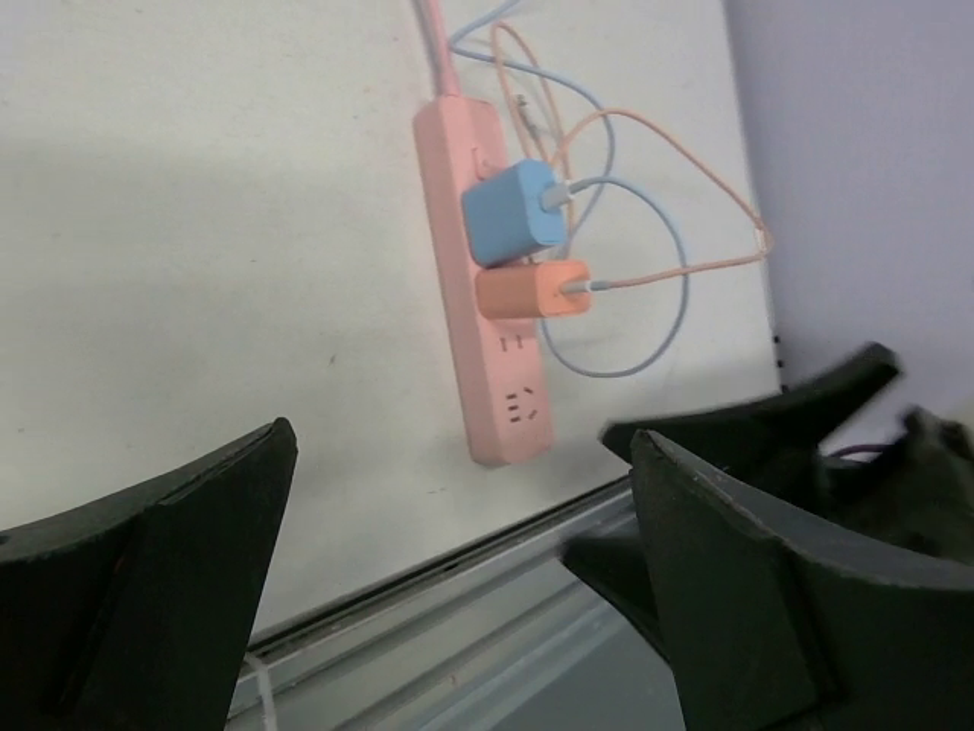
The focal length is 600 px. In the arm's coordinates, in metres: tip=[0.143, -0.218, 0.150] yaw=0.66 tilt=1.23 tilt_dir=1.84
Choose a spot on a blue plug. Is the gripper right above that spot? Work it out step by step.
Blue plug: pixel (509, 224)
Going straight down, the gripper lands at: (224, 452)
Gap right in the picture ~ 0.101 m
Gap up in the picture ~ 0.113 m
Picture right, in the arm's axes = (cos(yaw), sin(yaw)) = (cos(0.66), sin(0.66)) = (0.790, 0.613)
Picture up, in the arm's axes = (-sin(yaw), cos(yaw)) = (-0.613, 0.790)
Move = gap right * picture right + gap up * picture up = 0.101 * (0.790, 0.613) + 0.113 * (-0.613, 0.790) = (0.011, 0.151) m
Goal = tip + move = (0.143, -0.218) + (0.011, 0.151) = (0.154, -0.067) m
Distance to move = sqrt(0.011**2 + 0.151**2) = 0.151 m
Lined up (within 0.02 m)? 0.151 >= 0.02, so no
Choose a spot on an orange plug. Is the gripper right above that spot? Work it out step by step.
Orange plug: pixel (519, 290)
Going straight down, the gripper lands at: (224, 452)
Gap right in the picture ~ 0.110 m
Gap up in the picture ~ 0.081 m
Picture right, in the arm's axes = (cos(yaw), sin(yaw)) = (cos(0.66), sin(0.66)) = (0.790, 0.613)
Picture up, in the arm's axes = (-sin(yaw), cos(yaw)) = (-0.613, 0.790)
Move = gap right * picture right + gap up * picture up = 0.110 * (0.790, 0.613) + 0.081 * (-0.613, 0.790) = (0.037, 0.131) m
Goal = tip + move = (0.143, -0.218) + (0.037, 0.131) = (0.180, -0.087) m
Distance to move = sqrt(0.037**2 + 0.131**2) = 0.136 m
Lined up (within 0.02 m)? 0.136 >= 0.02, so no
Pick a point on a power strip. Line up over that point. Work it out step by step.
Power strip: pixel (458, 133)
Going straight down, the gripper lands at: (224, 452)
Gap right in the picture ~ 0.093 m
Gap up in the picture ~ 0.170 m
Picture right, in the arm's axes = (cos(yaw), sin(yaw)) = (cos(0.66), sin(0.66)) = (0.790, 0.613)
Picture up, in the arm's axes = (-sin(yaw), cos(yaw)) = (-0.613, 0.790)
Move = gap right * picture right + gap up * picture up = 0.093 * (0.790, 0.613) + 0.170 * (-0.613, 0.790) = (-0.031, 0.191) m
Goal = tip + move = (0.143, -0.218) + (-0.031, 0.191) = (0.112, -0.027) m
Distance to move = sqrt((-0.031)**2 + 0.191**2) = 0.193 m
Lined up already (within 0.02 m)? 0.193 >= 0.02, so no
